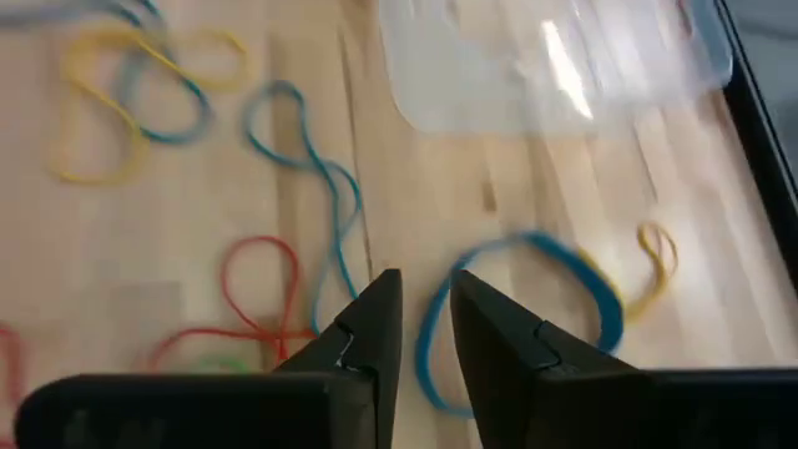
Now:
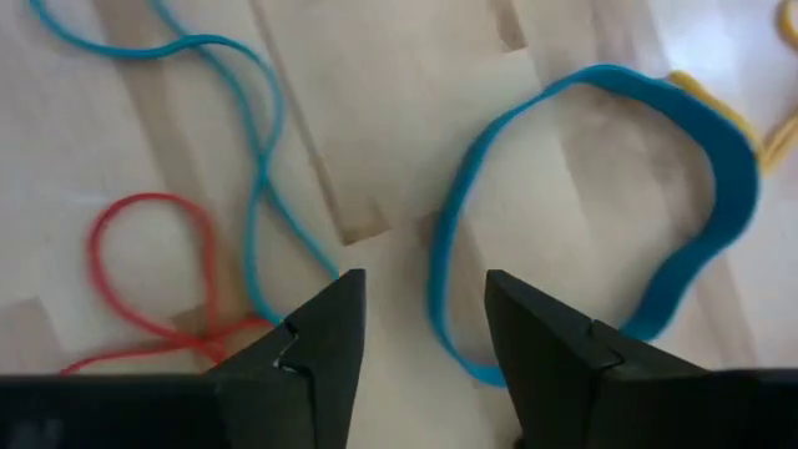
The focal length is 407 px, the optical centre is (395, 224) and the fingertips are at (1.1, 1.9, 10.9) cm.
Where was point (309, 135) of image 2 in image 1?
[367, 230]
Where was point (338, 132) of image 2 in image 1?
[384, 233]
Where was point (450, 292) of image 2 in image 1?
[432, 350]
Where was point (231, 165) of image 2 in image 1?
[319, 235]
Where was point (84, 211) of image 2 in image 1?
[227, 237]
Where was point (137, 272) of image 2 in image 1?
[247, 282]
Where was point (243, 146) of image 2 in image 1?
[329, 226]
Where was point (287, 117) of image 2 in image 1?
[358, 217]
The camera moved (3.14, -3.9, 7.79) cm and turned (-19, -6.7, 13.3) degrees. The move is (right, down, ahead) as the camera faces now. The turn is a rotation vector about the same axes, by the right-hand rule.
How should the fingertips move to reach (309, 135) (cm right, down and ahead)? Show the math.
Match in image 1: (367, 230)
Lens distortion: small
With the camera's turn undone = (367, 230) rotated by (19, 6.7, -13.3) degrees = (400, 93)
Parallax in x = 400 - 309 = 91 px
Pixels from centre = 400 - 395 = 5 px
Depth = (focal length * move right - pixels from centre * move ahead) / parallax = (407 * 3.14 - 5 * 7.79) / 91 = (1277.98 - 38.95) / 91 = 1239.03 / 91 = 13.6 cm
Right of the camera = (x - centre x) * depth / focal length = (309 - 395) * 13.6 / 407 = -2.9 cm
Down from the camera = (y - centre y) * depth / focal length = (135 - 224) * 13.6 / 407 = -3.0 cm
From the fingertips = (right, down, depth) - fingertips = (-2.9, -3.0, 13.6) - (1.1, 1.9, 10.9) = (-4.0, -4.9, 2.7) cm
If I closed now, would that point be between the fingertips? no
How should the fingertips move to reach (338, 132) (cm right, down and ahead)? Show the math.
Match in image 1: (384, 233)
Lens distortion: small
With the camera's turn undone = (384, 233) rotated by (19, 6.7, -13.3) degrees = (419, 91)
Parallax in x = 419 - 338 = 81 px
Pixels from centre = 419 - 395 = 24 px
Depth = (focal length * move right - pixels from centre * move ahead) / parallax = (407 * 3.14 - 24 * 7.79) / 81 = (1277.98 - 186.96) / 81 = 1091.02 / 81 = 13.5 cm
Right of the camera = (x - centre x) * depth / focal length = (338 - 395) * 13.5 / 407 = -1.9 cm
Down from the camera = (y - centre y) * depth / focal length = (132 - 224) * 13.5 / 407 = -3.1 cm
From the fingertips = (right, down, depth) - fingertips = (-1.9, -3.1, 13.5) - (1.1, 1.9, 10.9) = (-3.0, -5.0, 2.6) cm
If I closed now, would that point be between the fingertips? no
